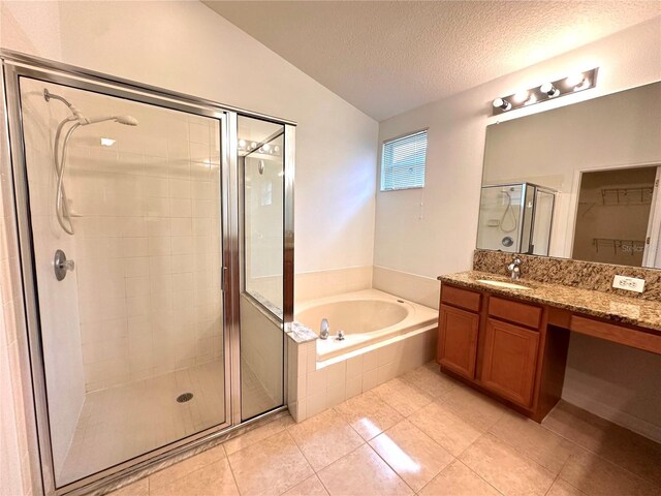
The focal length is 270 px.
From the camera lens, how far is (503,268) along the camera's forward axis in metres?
2.20

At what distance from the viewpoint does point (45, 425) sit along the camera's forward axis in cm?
119

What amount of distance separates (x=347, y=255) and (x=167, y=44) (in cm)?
238

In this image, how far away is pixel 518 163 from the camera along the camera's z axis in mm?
2084

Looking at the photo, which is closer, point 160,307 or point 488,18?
point 488,18

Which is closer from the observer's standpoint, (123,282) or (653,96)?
(653,96)

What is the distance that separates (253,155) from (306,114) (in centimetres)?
103

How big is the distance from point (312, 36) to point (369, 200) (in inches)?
65.7

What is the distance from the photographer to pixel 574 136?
1.80 metres

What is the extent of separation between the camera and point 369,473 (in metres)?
1.38

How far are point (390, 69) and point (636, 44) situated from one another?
4.83ft

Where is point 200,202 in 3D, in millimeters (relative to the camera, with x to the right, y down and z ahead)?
(-1073, -380, 2219)

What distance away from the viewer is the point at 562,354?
1.83 m

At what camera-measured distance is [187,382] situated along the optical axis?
7.04 feet

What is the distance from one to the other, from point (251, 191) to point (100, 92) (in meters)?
0.89

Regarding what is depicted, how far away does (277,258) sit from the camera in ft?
6.27

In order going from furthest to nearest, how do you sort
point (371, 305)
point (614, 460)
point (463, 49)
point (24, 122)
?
point (371, 305)
point (463, 49)
point (614, 460)
point (24, 122)

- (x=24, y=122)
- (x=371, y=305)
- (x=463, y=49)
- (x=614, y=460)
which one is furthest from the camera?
(x=371, y=305)

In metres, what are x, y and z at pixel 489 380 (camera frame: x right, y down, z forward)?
(1.11, 0.93, 1.88)

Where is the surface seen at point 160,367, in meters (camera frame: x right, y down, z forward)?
(-1.41, 0.99, 2.23)

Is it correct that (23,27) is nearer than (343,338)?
Yes

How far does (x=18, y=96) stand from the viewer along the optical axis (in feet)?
3.46

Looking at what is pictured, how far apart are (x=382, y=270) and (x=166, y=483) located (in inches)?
99.6
